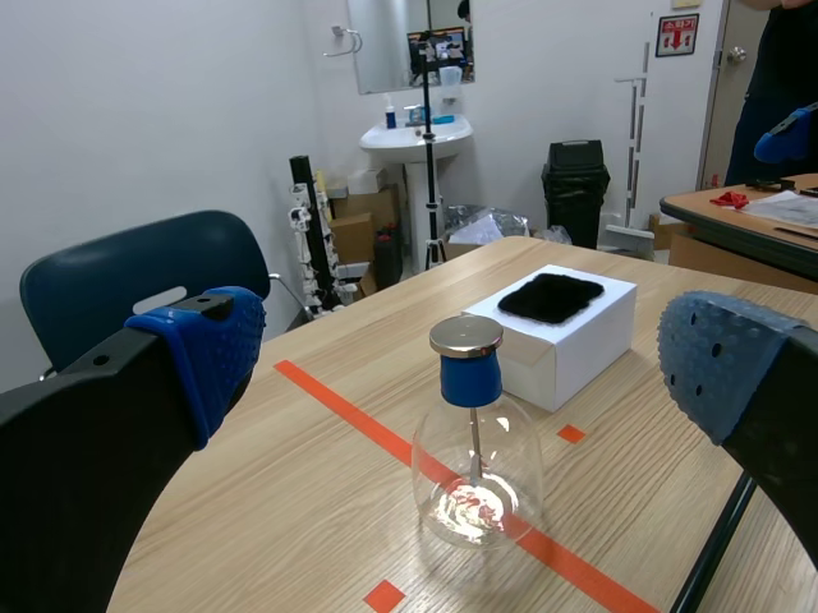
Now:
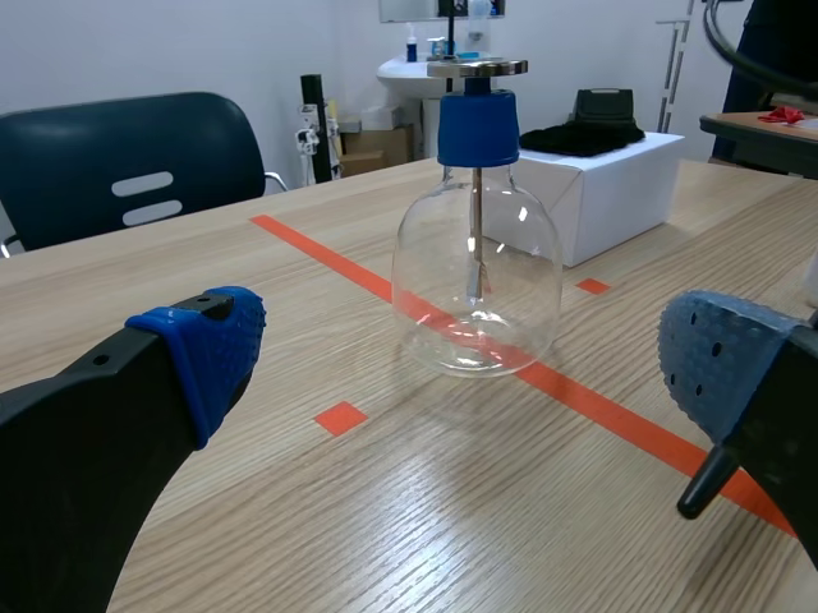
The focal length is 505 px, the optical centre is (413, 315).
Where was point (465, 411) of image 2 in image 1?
[479, 583]
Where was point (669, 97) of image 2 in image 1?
[635, 146]
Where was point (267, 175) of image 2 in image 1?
[272, 277]
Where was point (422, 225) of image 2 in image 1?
[435, 444]
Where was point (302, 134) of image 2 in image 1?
[294, 213]
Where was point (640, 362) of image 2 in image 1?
[611, 519]
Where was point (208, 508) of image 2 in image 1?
out of view
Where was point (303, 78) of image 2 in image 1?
[292, 161]
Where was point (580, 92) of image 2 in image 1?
[553, 146]
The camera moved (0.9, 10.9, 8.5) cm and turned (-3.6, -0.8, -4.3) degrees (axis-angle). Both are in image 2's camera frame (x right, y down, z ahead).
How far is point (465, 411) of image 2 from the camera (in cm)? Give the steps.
Same point in image 1: (479, 583)
Lens distortion: small
With the camera's turn undone = (479, 583) rotated by (3.6, 0.8, 4.3) degrees = (466, 548)
Disparity in y = 548 - 411 = 137 px
Pixels from centre = 548 - 315 = 233 px
Depth = (focal length * move down - pixels from centre * move ahead) / disparity = (505 * 10.9 - 233 * 8.5) / 137 = (5504.5 - 1980.5) / 137 = 3524 / 137 = 25.7 cm
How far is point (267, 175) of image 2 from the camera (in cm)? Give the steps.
Same point in image 1: (272, 277)
Lens distortion: small
With the camera's turn undone = (272, 277) rotated by (3.6, 0.8, 4.3) degrees = (283, 235)
Disparity in y = 235 - 175 = 60 px
Pixels from centre = 235 - 315 = -80 px
Depth = (focal length * move down - pixels from centre * move ahead) / disparity = (505 * 10.9 - (-80) * 8.5) / 60 = (5504.5 - (-680)) / 60 = 6184.5 / 60 = 103.1 cm
